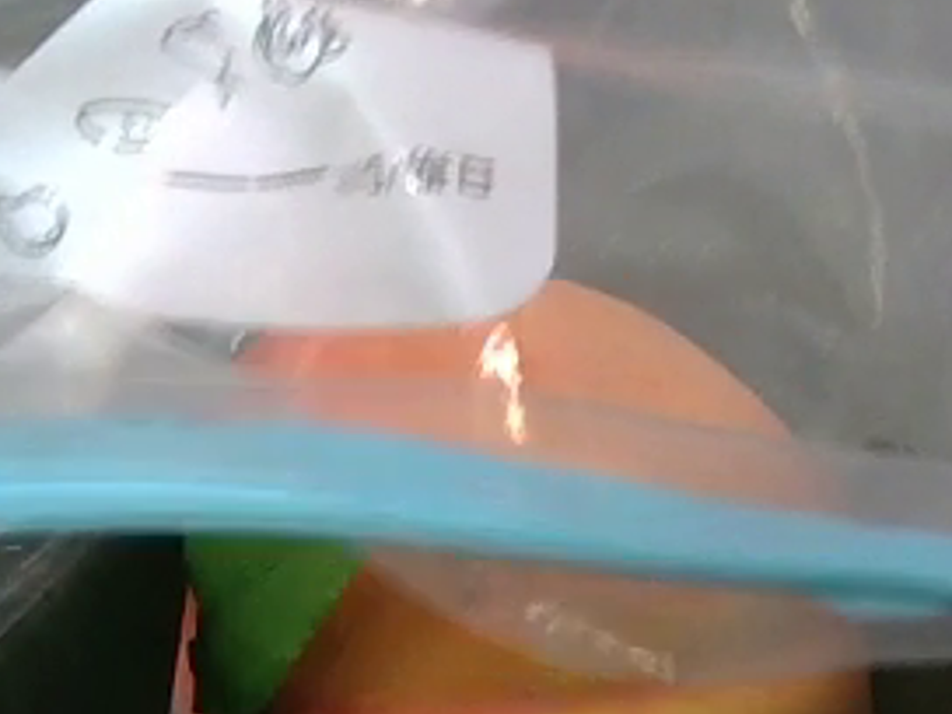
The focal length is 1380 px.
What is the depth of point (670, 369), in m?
0.135
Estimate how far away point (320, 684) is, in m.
0.115
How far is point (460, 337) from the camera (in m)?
0.126
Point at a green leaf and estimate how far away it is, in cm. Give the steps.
Pixel: (267, 593)
Opposite edges: (273, 540), (273, 694)
Apparent size = 694 - 540 = 154 px
True size: about 1.3 cm
Distance from the camera = focal length * true size / apparent size = 1380 * 1.3 / 154 = 11.6 cm
